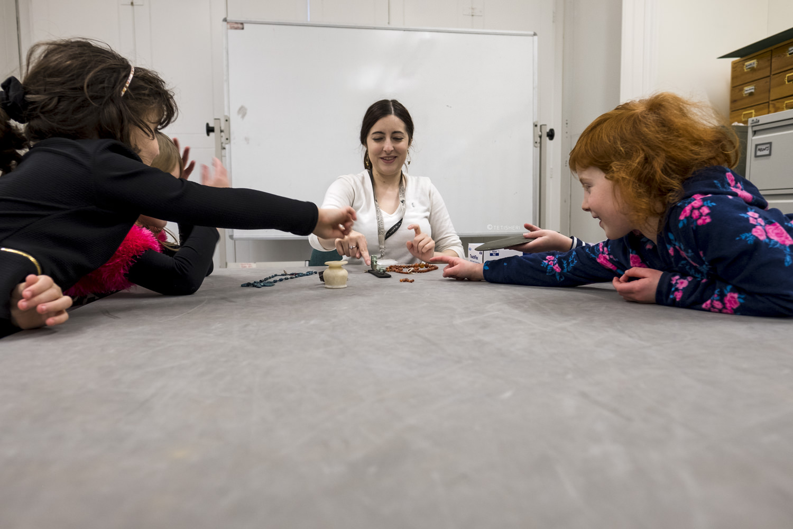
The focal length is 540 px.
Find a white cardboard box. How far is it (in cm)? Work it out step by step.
Position in the image: (488, 254)
Edges: (468, 254), (523, 254)
Apparent size = 523 - 468 = 55 px
True size: about 17.8 cm
Distance = focal length * true size / apparent size = 540 * 17.8 / 55 = 174.8 cm
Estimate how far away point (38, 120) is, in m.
1.014
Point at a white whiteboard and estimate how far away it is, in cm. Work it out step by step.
Position in the image: (361, 71)
Edges: (226, 92), (533, 133)
Apparent size = sqrt((533 - 226)^2 + (133 - 92)^2) = 310 px
True size: about 161.7 cm
Distance = focal length * true size / apparent size = 540 * 161.7 / 310 = 281.7 cm
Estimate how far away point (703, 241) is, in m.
0.947
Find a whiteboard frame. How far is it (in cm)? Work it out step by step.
Position in the image: (418, 29)
Edges: (225, 87), (537, 125)
Apparent size = sqrt((537 - 225)^2 + (125 - 87)^2) = 314 px
True size: about 173.5 cm
Distance = focal length * true size / apparent size = 540 * 173.5 / 314 = 298.4 cm
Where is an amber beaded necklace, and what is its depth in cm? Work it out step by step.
Position in the image: (412, 268)
Edges: (385, 270), (437, 266)
Apparent size = sqrt((437 - 385)^2 + (270 - 266)^2) = 52 px
True size: about 15.0 cm
Distance = focal length * true size / apparent size = 540 * 15.0 / 52 = 155.8 cm
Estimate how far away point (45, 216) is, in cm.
91.7
